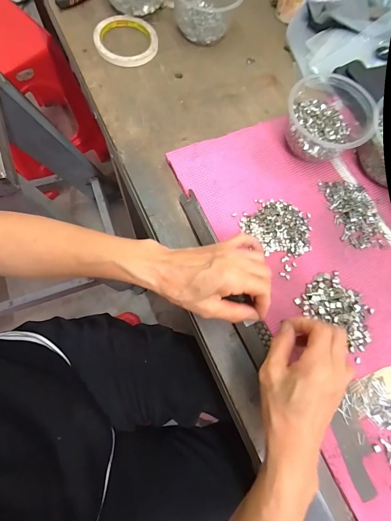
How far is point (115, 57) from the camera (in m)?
0.424
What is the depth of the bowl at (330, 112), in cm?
37.4
